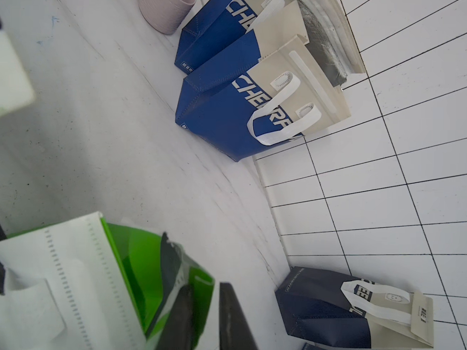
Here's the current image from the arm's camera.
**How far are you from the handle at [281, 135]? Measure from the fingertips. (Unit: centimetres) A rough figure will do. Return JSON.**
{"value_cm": 40}

